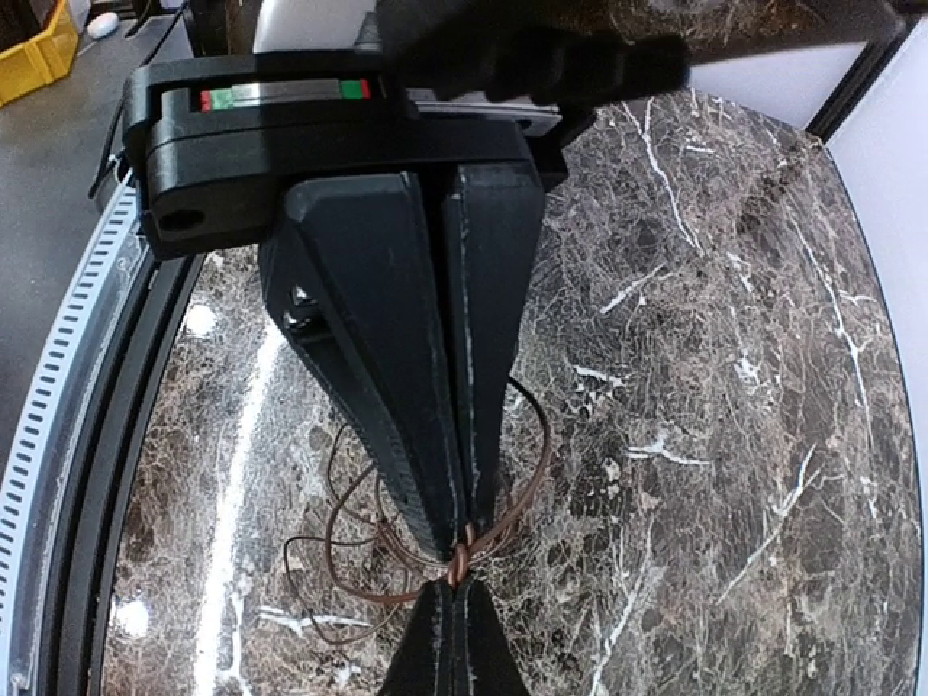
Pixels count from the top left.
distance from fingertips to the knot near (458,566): 0.4 in
